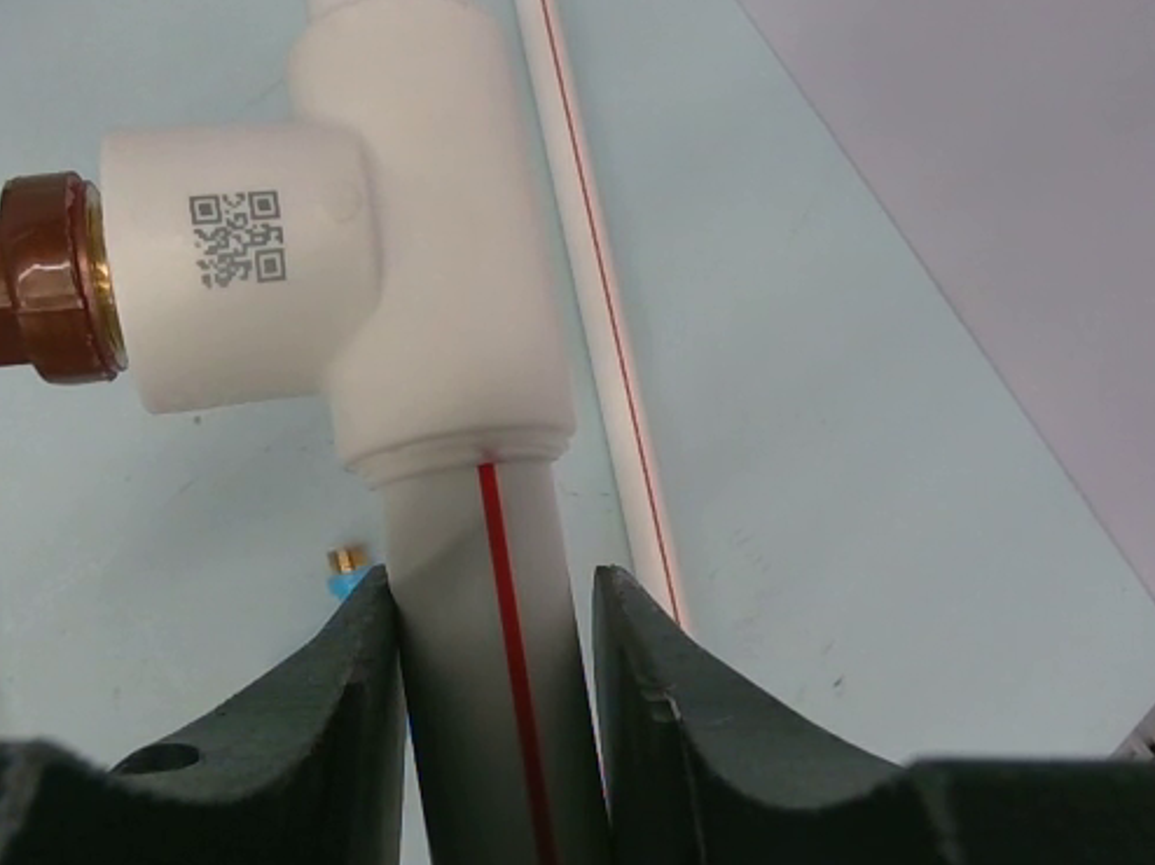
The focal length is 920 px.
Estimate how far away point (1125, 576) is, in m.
0.645
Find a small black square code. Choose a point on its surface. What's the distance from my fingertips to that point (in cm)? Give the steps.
Where the fingertips would meet: at (510, 581), depth ≈ 14.9 cm
Small black square code: at (234, 225), depth ≈ 11.5 cm
Forward = object depth − fingertip depth = 11.5 − 14.9 = -3.4 cm
Right of the fingertips ≈ -3.5 cm
Down from the fingertips ≈ -4.9 cm
Total distance = √(forward² + right² + down²) = √((-3.4)² + (-3.5)² + (-4.9)²) = 6.9 cm
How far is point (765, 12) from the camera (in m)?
0.618
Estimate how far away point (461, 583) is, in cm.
12.2
